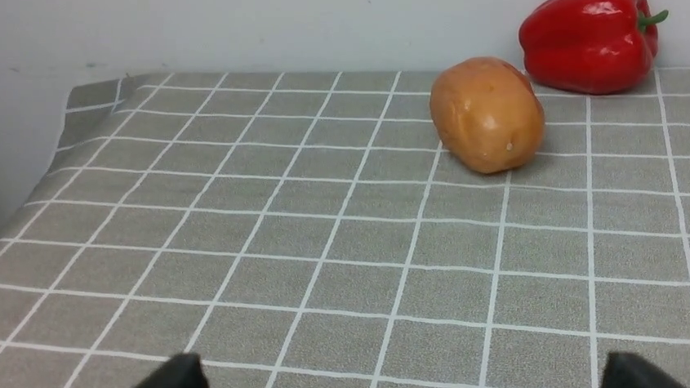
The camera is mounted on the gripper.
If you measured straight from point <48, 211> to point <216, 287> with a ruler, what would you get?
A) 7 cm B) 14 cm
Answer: B
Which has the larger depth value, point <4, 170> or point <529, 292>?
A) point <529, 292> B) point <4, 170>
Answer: B
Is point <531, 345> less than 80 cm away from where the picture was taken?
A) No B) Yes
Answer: B
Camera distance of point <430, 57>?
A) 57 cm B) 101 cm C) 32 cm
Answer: A
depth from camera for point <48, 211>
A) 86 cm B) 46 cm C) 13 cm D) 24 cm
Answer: B
